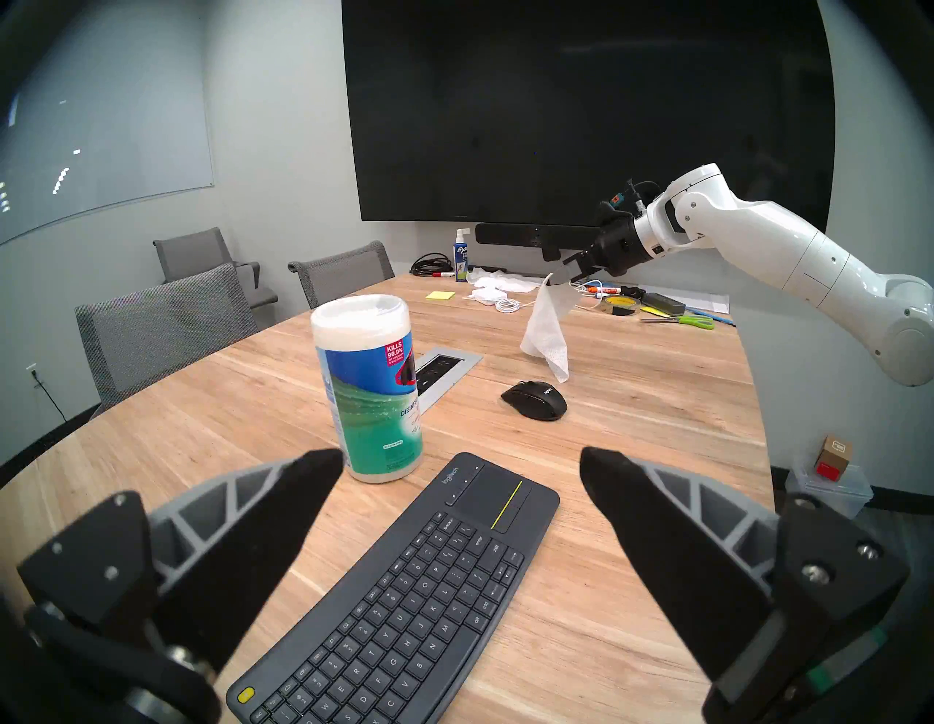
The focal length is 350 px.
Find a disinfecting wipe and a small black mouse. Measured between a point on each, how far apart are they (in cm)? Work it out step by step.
Disinfecting wipe: pixel (361, 332), depth ≈ 34.6 cm
Small black mouse: pixel (536, 400), depth ≈ 53.5 cm
Difference across the image ≈ 22.9 cm
Depth difference = 53.5 - 34.6 = 18.9 cm
Total distance = sqrt(difference across the image^2 + depth difference^2) = sqrt(22.9^2 + 18.9^2) = 29.7 cm
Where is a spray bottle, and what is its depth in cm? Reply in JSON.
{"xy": [458, 245], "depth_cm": 126.8}
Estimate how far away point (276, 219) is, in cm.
200.0
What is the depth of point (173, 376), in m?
0.711
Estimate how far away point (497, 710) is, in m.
0.219
